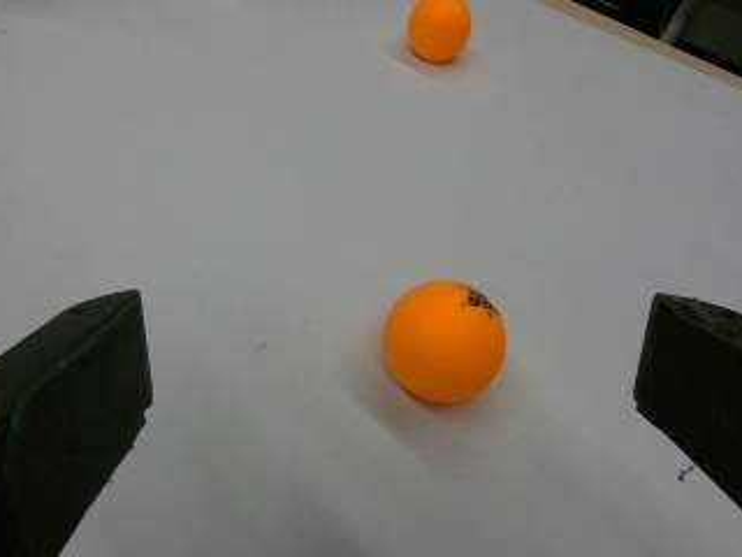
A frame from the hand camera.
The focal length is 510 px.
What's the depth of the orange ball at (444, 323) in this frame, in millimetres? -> It's 150 millimetres away.
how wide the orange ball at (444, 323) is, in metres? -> About 0.037 metres, judging by the image.
